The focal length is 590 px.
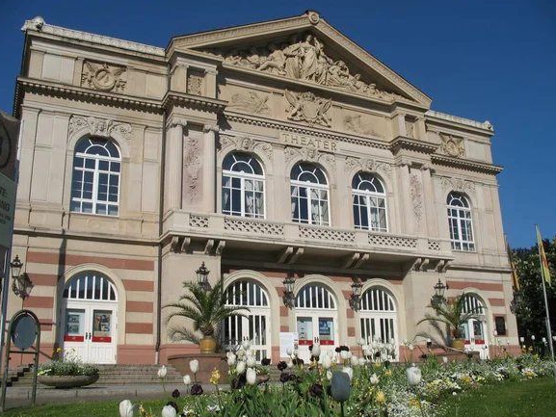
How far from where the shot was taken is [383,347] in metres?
10.6

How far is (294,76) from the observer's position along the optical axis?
2897 centimetres

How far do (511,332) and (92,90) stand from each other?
2459 centimetres

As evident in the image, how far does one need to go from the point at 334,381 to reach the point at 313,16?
26.8 m

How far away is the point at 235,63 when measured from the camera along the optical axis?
27.7 m

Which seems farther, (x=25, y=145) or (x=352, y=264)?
(x=352, y=264)

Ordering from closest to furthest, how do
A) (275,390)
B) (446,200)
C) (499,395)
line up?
(275,390) → (499,395) → (446,200)

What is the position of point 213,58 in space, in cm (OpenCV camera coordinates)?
(-288, -670, 2637)

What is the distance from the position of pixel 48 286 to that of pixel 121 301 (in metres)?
2.79

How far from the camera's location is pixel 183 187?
24339mm

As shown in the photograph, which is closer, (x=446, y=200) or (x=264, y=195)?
(x=264, y=195)

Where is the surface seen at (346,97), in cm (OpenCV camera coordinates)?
(348, -564, 3011)

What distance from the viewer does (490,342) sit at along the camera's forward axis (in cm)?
3126

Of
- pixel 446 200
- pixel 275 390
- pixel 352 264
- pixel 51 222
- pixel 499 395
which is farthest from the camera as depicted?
pixel 446 200

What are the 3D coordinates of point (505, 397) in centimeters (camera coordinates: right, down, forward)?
(536, 445, 1393)

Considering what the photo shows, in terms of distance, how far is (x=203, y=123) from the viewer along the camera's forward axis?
25480 millimetres

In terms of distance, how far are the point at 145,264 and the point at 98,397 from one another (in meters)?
9.42

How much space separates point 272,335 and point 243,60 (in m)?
12.8

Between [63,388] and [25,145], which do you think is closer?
[63,388]

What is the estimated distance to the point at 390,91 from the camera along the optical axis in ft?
104

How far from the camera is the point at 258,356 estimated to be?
2462cm

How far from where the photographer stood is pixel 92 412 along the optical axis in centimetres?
1189

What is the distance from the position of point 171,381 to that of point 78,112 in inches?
463
